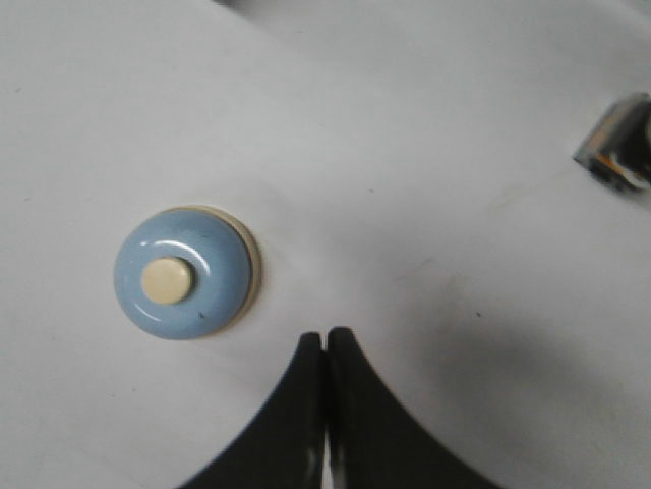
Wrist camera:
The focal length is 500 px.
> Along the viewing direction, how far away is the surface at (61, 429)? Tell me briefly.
The camera sees the surface at (61, 429) at a depth of 24.4 centimetres.
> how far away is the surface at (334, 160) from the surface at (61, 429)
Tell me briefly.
As the crow flies, the surface at (61, 429) to the surface at (334, 160) is 18.5 centimetres.
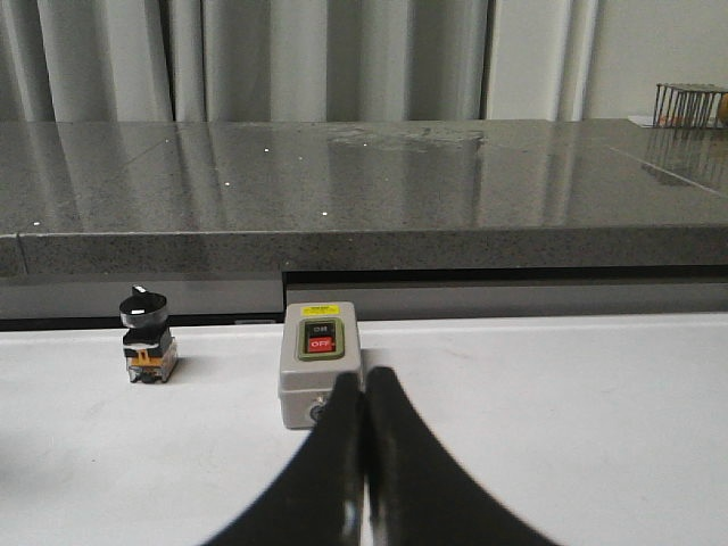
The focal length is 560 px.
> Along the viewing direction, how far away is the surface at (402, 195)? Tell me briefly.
The camera sees the surface at (402, 195) at a depth of 61.4 centimetres.
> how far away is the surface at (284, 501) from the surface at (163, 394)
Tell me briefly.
As the crow flies, the surface at (163, 394) to the surface at (284, 501) is 40.0 centimetres.
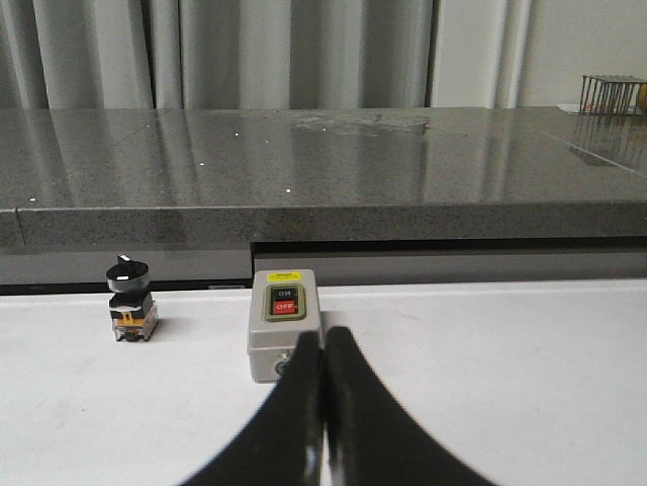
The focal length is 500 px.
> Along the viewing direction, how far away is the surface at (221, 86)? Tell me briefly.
The camera sees the surface at (221, 86) at a depth of 110.7 centimetres.
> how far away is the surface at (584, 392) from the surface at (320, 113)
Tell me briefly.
As the crow flies, the surface at (320, 113) to the surface at (584, 392) is 77.7 centimetres.
